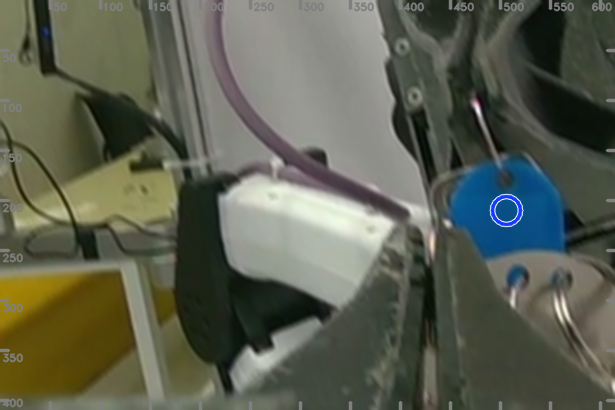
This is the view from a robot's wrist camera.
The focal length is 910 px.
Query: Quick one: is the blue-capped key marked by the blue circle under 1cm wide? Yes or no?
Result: No.
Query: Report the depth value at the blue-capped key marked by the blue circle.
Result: 16.8cm.
